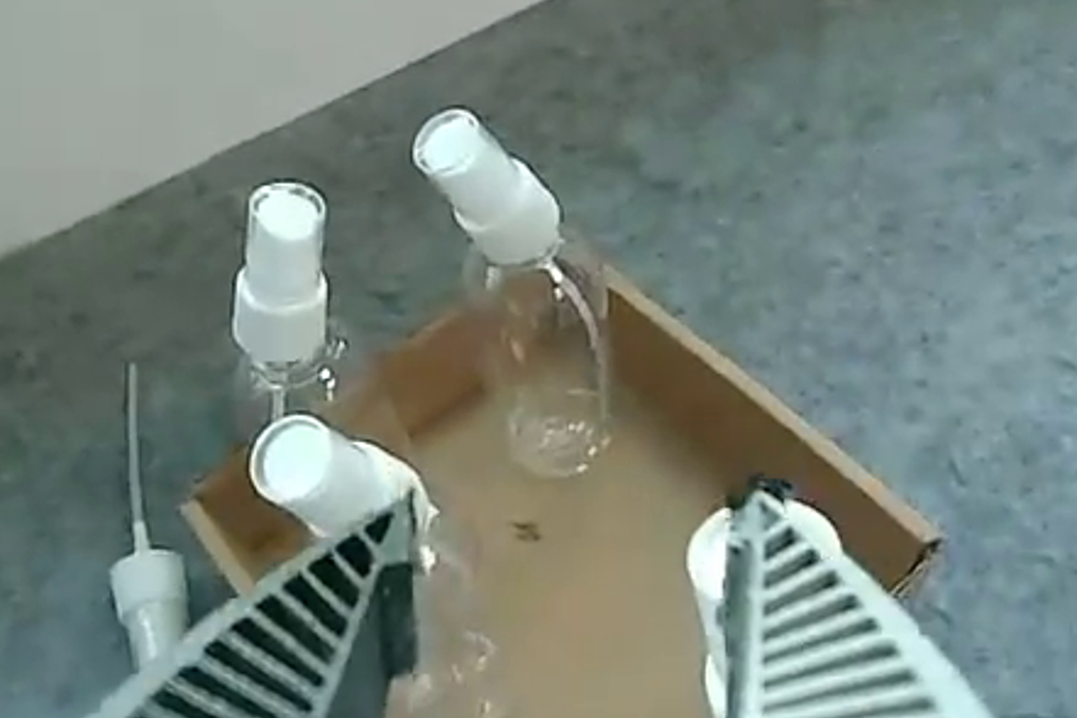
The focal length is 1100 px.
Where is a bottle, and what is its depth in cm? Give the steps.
Position in the image: (536, 282)
Edges: (472, 305), (600, 262)
Apparent span = √((600 - 472)² + (305 - 262)²) = 135 px
True span ≈ 3.8 cm
Depth = focal length · true span / apparent span = 1100 · 3.8 / 135 = 31.0 cm
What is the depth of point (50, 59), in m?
0.423
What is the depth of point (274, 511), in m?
0.353
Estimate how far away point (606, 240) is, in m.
0.419
